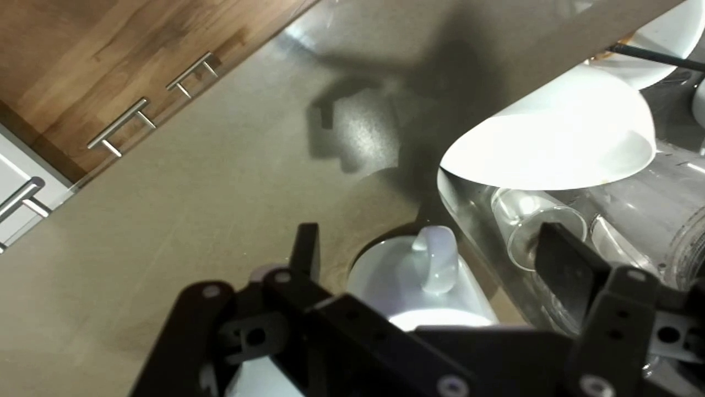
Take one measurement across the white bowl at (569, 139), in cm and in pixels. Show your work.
Physical size ≈ 13.5 cm
Edges: (494, 185), (643, 97)
Size in pixels = sqrt((643 - 494)^2 + (185 - 97)^2) = 173 px
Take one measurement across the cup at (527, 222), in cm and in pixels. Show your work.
Physical size ≈ 6.2 cm
Edges: (502, 238), (560, 203)
Size in pixels = sqrt((560 - 502)^2 + (238 - 203)^2) = 68 px
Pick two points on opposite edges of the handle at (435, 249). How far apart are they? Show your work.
Physical size ≈ 3.0 cm
Edges: (429, 226), (446, 291)
Size in pixels = sqrt((446 - 429)^2 + (291 - 226)^2) = 67 px
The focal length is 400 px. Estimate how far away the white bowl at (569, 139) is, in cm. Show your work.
Depth = focal length * physical size / size in pixels = 400 * 13.5 / 173 = 31.2 cm
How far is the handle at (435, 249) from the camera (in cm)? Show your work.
Depth = focal length * physical size / size in pixels = 400 * 3.0 / 67 = 17.9 cm
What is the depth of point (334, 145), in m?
0.217
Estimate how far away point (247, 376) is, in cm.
26.0
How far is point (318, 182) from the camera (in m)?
0.229
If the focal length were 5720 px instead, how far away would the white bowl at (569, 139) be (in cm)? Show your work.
Depth = focal length * physical size / size in pixels = 5720 * 13.5 / 173 = 446.4 cm
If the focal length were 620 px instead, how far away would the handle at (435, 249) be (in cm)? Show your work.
Depth = focal length * physical size / size in pixels = 620 * 3.0 / 67 = 27.8 cm
